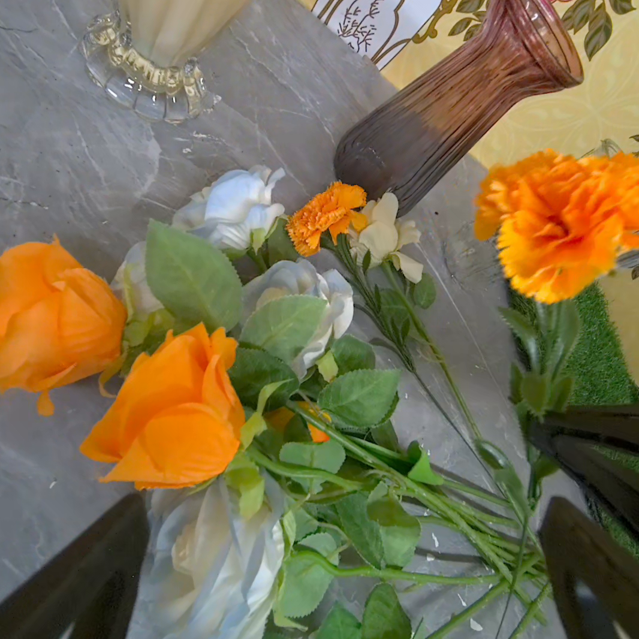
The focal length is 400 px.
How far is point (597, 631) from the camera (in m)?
0.08
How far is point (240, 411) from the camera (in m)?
0.18
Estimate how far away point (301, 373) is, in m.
0.23
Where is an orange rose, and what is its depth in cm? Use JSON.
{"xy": [45, 337], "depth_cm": 17.2}
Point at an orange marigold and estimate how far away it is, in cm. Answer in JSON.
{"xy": [329, 213], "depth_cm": 33.4}
